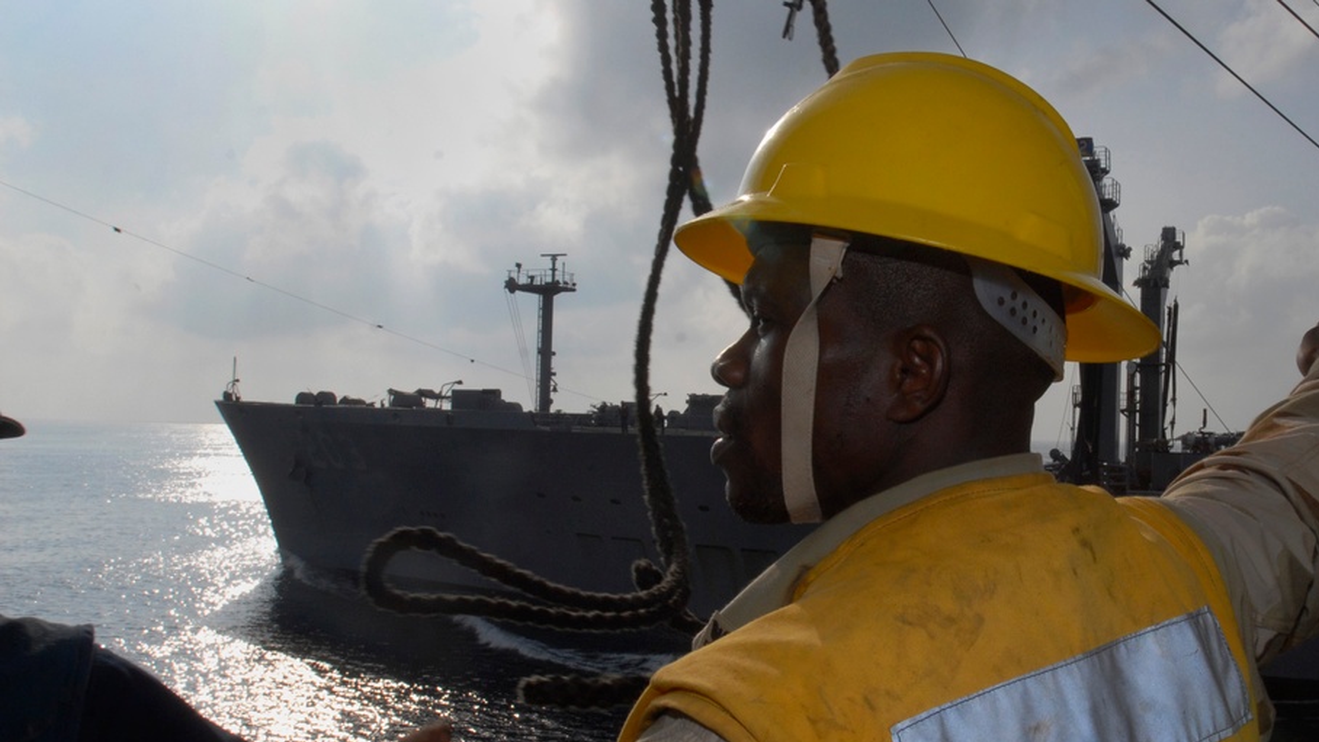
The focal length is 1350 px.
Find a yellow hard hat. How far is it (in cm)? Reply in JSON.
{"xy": [937, 183], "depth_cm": 82.4}
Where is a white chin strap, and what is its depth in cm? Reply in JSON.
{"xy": [805, 385], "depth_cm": 79.1}
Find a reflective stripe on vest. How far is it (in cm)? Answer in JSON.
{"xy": [1066, 736], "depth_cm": 68.0}
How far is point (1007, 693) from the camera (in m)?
0.670
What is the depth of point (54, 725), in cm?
78.5
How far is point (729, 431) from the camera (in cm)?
83.1
